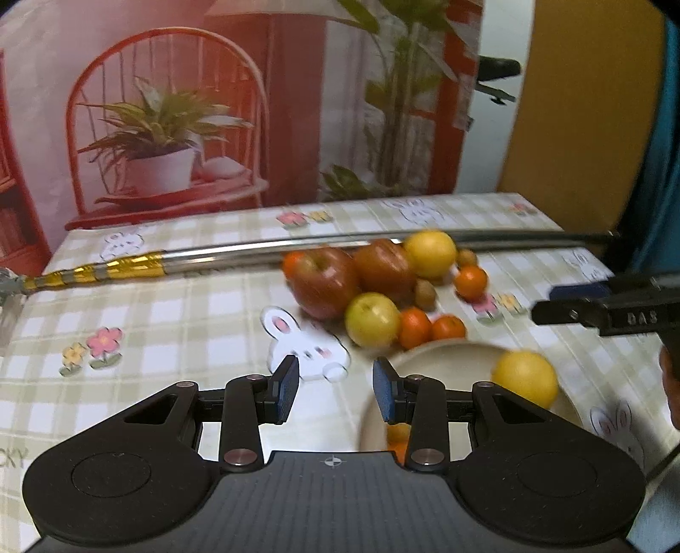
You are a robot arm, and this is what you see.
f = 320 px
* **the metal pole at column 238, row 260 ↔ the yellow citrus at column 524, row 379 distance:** 0.304 metres.
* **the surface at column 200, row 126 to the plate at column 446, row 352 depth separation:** 0.249 metres.
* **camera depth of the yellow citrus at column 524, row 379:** 0.199 metres.
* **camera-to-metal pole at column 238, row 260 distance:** 0.344 metres.
